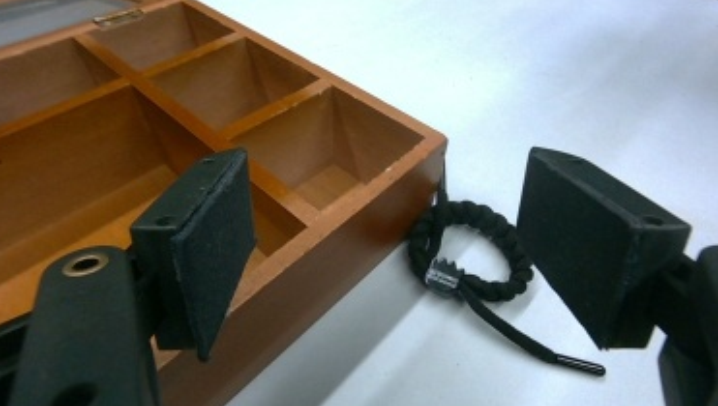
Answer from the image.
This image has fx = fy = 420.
| more remote of pixel (239, 225) and pixel (360, 86) | pixel (360, 86) |
| depth reading for pixel (209, 99) (cm) | 22.1 |
| range to pixel (478, 339) (cm) | 16.1 |
| shallower of pixel (372, 354) and pixel (159, 78) | pixel (372, 354) |
| camera-to-pixel (240, 211) distance (cm) | 9.1 |
